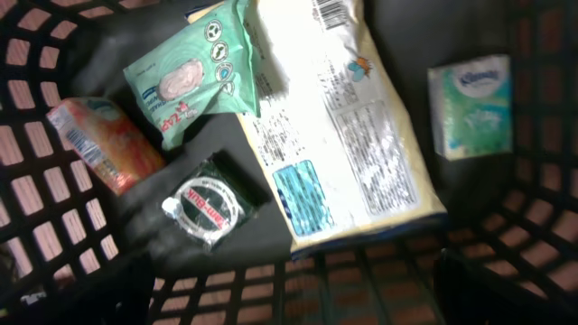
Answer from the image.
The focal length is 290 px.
Query: Does nudging the barcode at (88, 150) on its right side, as the camera sees it, move it farther or closer, relative to the green wipes pack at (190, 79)?
Result: farther
Query: To get the barcode sliding away from the green wipes pack, which side of it do I hit, left or right, camera view?
Result: right
